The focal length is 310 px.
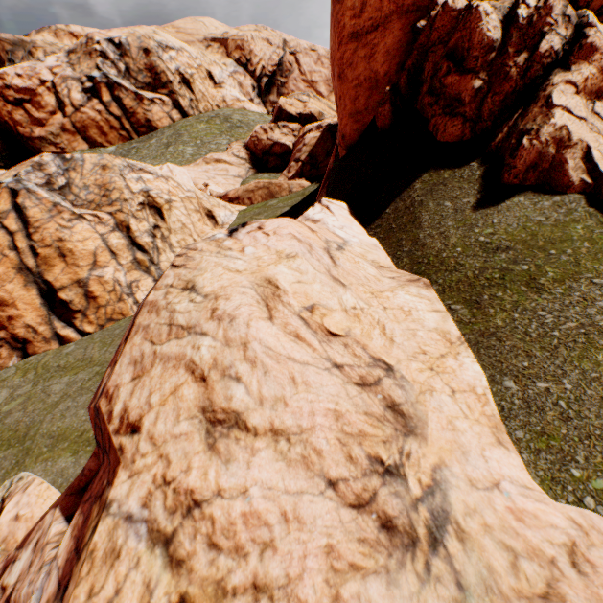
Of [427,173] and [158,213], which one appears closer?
[427,173]

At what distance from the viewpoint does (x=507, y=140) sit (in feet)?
17.0

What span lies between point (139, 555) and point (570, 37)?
29.2 feet

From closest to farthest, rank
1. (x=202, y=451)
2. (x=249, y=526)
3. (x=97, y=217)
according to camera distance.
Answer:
(x=249, y=526)
(x=202, y=451)
(x=97, y=217)

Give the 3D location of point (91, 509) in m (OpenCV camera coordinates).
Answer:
(-1.76, 1.74, 2.56)

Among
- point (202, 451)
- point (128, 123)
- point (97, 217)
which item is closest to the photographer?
point (202, 451)

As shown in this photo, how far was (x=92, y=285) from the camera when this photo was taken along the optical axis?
47.0 ft

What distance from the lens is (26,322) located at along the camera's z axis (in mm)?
13716

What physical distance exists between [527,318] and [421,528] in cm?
261

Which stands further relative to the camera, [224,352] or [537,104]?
[537,104]

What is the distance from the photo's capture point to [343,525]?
2269 millimetres

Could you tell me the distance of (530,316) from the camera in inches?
139

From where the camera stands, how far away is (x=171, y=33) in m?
65.1

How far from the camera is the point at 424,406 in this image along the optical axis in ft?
9.61

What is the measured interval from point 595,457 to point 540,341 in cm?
115

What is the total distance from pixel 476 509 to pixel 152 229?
17941 mm

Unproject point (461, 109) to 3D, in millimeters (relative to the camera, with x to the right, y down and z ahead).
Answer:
(2992, -3580, 5759)

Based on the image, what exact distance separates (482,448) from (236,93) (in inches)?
2944

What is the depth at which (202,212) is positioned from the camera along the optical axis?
20.2m

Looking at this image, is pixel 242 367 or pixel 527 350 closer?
pixel 242 367

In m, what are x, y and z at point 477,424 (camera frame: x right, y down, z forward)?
(1.67, 1.17, 2.91)

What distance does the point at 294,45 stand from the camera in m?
69.0

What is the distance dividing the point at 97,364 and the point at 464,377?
1317 cm
